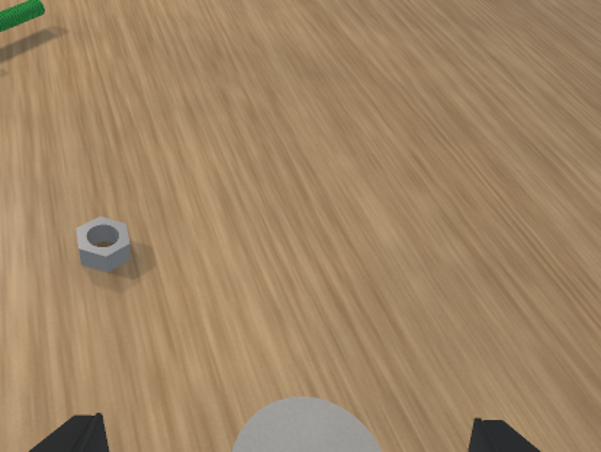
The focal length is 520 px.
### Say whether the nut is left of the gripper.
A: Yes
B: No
A

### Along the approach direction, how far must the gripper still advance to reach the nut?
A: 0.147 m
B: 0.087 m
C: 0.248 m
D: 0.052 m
B

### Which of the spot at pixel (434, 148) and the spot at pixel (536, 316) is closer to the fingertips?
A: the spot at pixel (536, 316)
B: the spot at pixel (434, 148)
A

